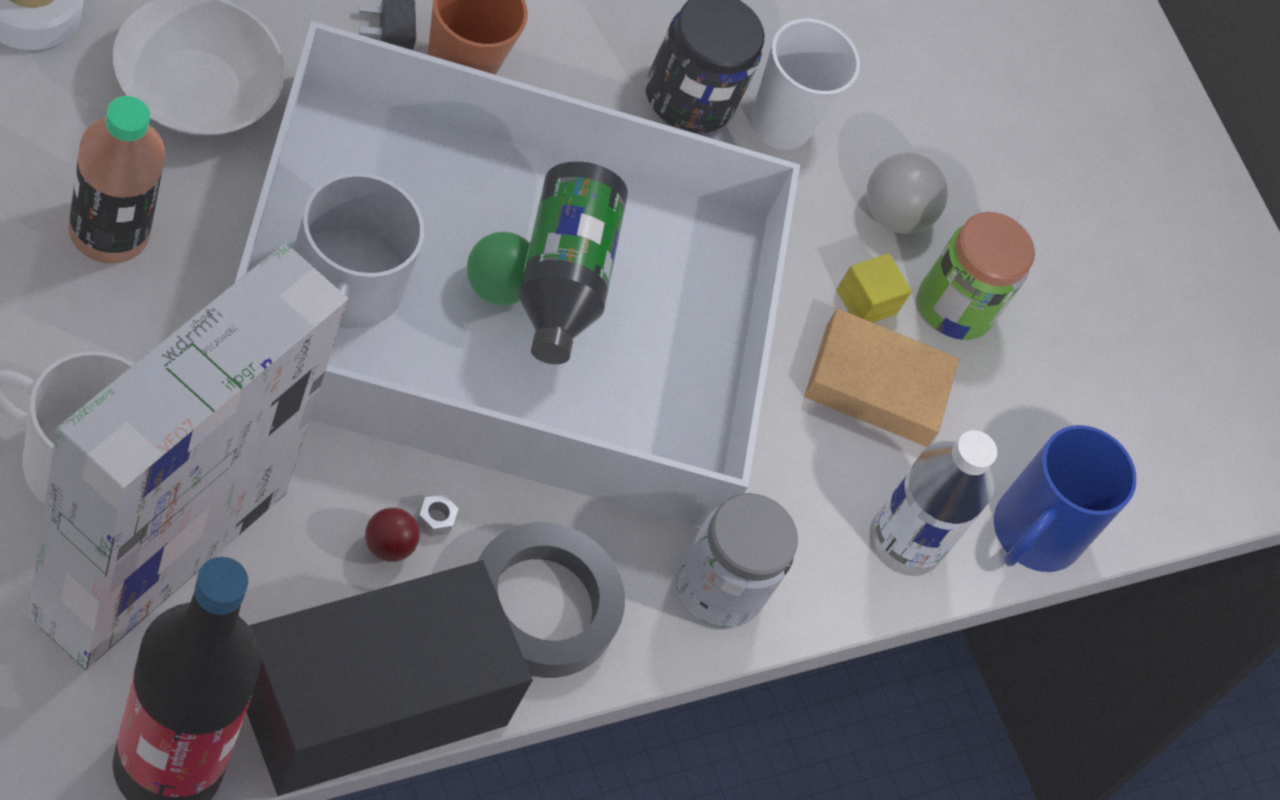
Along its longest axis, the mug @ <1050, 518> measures 13cm.
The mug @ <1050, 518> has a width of 7cm.
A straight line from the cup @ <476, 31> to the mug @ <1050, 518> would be 61cm long.
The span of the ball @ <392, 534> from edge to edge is 4cm.
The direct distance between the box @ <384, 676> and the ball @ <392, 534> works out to 14cm.
